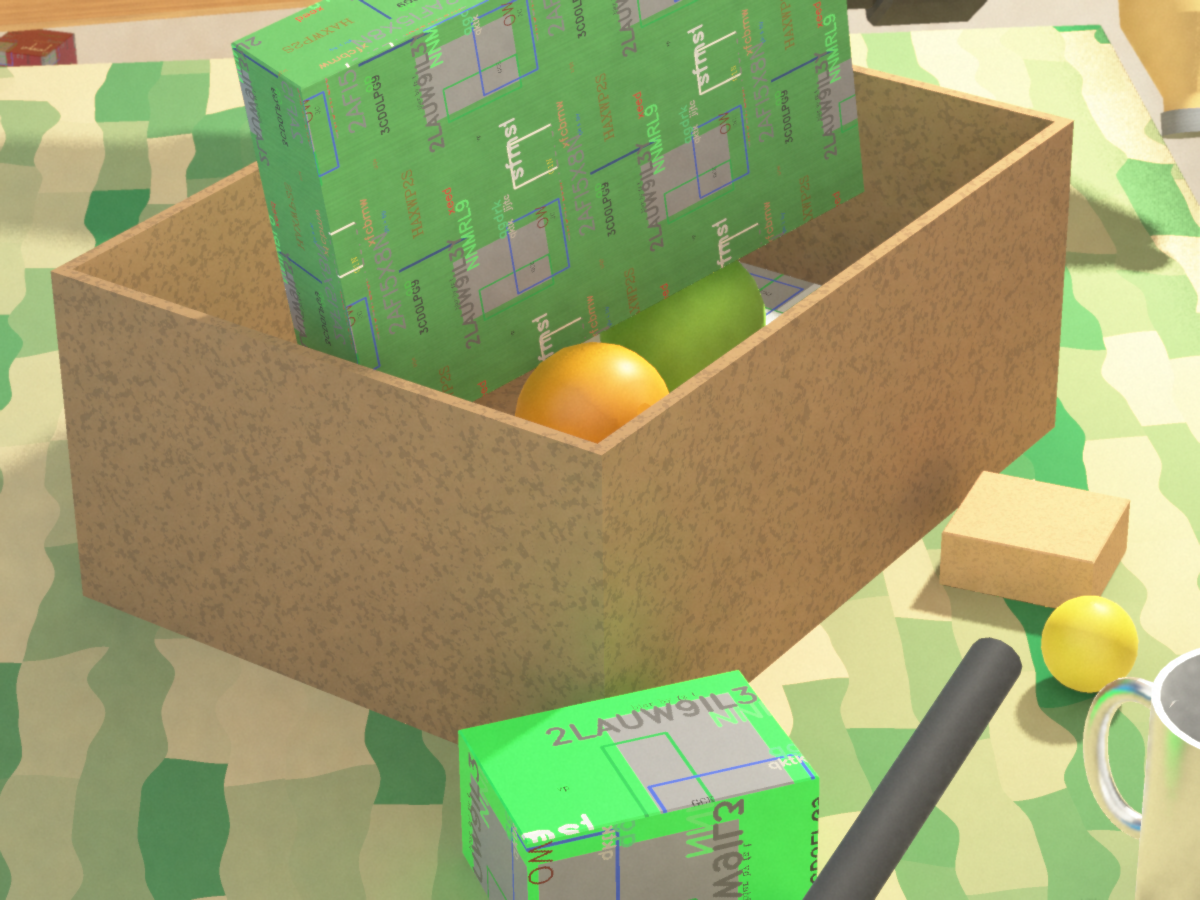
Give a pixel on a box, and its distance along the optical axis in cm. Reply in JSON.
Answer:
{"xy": [641, 799], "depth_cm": 133.4}

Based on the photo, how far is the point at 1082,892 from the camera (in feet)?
4.534

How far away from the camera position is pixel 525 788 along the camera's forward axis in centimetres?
134.2

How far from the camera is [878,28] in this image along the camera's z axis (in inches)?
162.64

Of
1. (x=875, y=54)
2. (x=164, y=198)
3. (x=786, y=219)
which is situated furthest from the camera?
(x=875, y=54)

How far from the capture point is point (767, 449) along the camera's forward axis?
57.99 inches

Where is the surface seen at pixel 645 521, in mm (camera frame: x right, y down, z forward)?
(19, 30, 1401)

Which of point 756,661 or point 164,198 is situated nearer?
point 756,661

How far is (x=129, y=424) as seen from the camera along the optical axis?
59.86 inches

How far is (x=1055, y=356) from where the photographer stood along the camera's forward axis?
1.701 meters

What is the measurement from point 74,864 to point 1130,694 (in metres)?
0.440

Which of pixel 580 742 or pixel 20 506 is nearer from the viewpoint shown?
pixel 580 742

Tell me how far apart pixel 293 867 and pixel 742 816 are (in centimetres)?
19.5

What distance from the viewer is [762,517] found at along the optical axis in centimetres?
148.7

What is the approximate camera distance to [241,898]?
4.542ft

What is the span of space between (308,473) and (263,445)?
0.084 feet

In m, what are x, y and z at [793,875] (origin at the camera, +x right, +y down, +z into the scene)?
(0.078, 0.172, 1.366)

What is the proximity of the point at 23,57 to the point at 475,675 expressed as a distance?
7.410 ft
